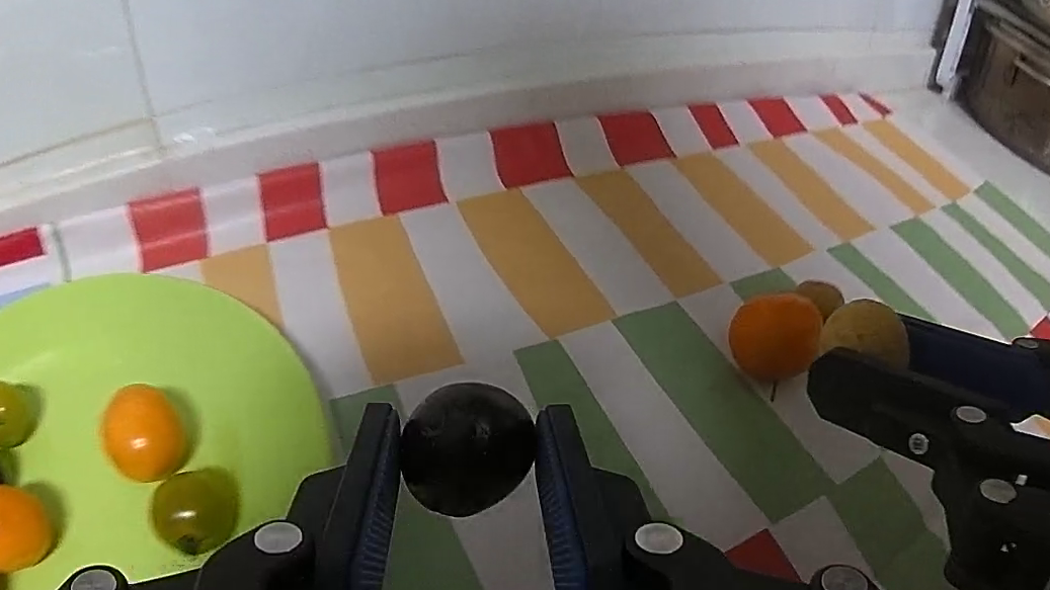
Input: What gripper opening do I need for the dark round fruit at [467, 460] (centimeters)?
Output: The width across the dark round fruit at [467, 460] works out to 2.8 centimeters.
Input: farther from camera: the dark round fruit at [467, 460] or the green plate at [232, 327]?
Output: Looking at the dark round fruit at [467, 460] and the green plate at [232, 327], the one further back is the green plate.
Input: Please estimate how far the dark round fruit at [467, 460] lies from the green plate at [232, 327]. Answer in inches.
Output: The distance separating the dark round fruit at [467, 460] and the green plate at [232, 327] is roughly 6.4 inches.
